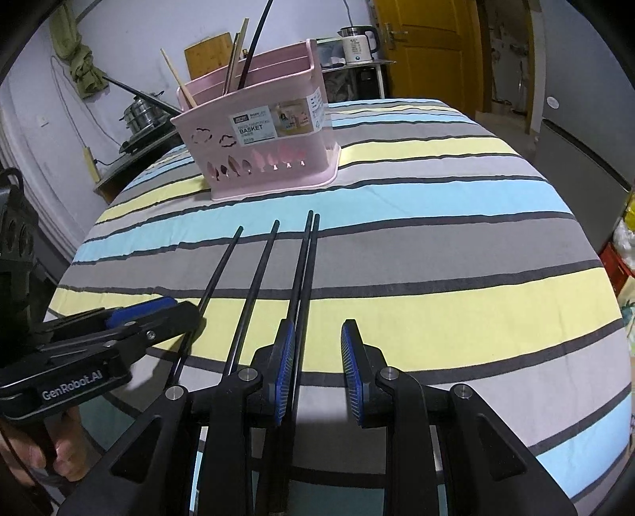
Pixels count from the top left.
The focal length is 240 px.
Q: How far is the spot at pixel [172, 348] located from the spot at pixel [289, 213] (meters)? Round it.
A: 0.14 m
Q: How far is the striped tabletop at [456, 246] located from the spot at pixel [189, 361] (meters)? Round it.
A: 0.19 m
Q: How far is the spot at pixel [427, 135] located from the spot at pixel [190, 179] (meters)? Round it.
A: 0.33 m
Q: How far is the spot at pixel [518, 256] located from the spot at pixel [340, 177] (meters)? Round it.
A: 0.17 m
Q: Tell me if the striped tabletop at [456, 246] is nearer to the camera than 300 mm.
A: Yes
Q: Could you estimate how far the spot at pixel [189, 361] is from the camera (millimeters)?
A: 134 mm
